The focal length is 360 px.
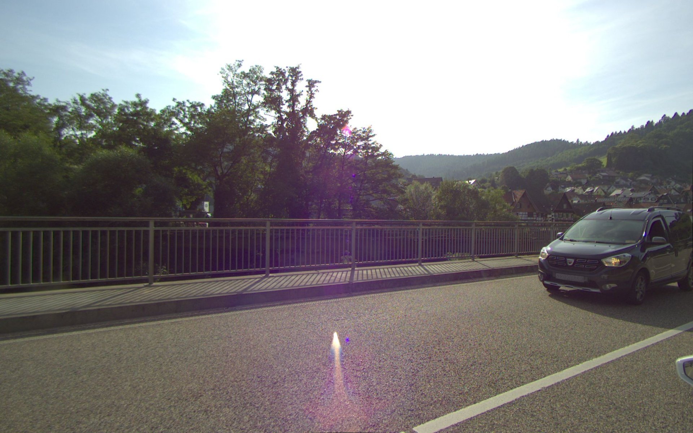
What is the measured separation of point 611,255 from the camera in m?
6.71

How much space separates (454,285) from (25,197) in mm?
28174

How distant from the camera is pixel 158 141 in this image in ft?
111

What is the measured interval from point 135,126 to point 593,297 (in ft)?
128

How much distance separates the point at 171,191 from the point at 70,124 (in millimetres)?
25201

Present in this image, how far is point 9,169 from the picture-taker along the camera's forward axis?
2301cm

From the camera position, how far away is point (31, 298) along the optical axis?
25127 mm

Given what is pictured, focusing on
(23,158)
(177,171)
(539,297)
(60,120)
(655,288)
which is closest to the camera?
(539,297)

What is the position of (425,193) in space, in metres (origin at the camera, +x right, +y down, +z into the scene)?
(13.42, -4.39, 62.73)

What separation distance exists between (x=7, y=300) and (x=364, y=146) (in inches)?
1384

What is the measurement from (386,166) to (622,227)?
36590 mm

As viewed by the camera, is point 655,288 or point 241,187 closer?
point 655,288

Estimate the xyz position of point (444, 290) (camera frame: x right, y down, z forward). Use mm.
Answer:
(1953, 1397, 7243)

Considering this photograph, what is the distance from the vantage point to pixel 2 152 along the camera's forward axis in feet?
76.8

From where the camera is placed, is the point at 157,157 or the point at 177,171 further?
the point at 177,171

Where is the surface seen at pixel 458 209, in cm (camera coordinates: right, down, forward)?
(1999, -175, 6516)

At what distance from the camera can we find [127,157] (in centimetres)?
2607

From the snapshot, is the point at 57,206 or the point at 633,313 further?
the point at 57,206

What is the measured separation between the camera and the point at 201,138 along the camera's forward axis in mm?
28288

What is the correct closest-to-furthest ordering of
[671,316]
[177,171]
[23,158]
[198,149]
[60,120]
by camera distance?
[671,316] < [23,158] < [198,149] < [177,171] < [60,120]

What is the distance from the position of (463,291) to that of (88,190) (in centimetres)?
2698

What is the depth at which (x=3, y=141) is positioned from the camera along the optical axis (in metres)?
23.2

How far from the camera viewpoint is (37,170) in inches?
939
